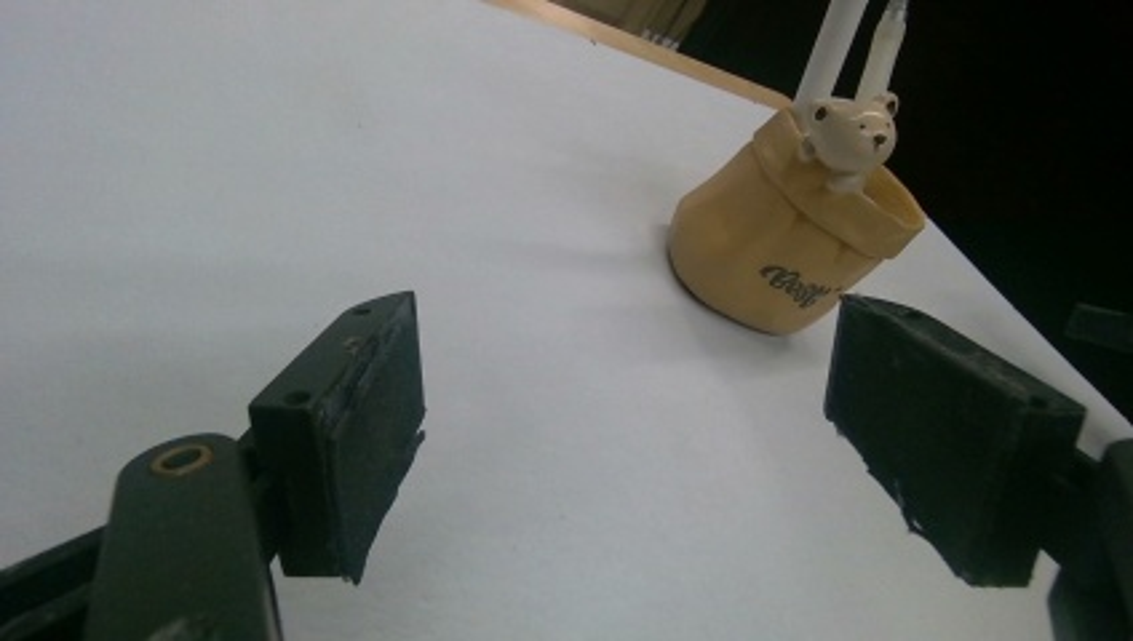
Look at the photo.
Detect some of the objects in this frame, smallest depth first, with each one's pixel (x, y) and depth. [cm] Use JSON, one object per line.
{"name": "white pen", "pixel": [840, 44], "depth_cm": 22.5}
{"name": "tan pen holder", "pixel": [765, 244], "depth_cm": 23.2}
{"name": "white pen", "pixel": [891, 30], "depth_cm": 24.3}

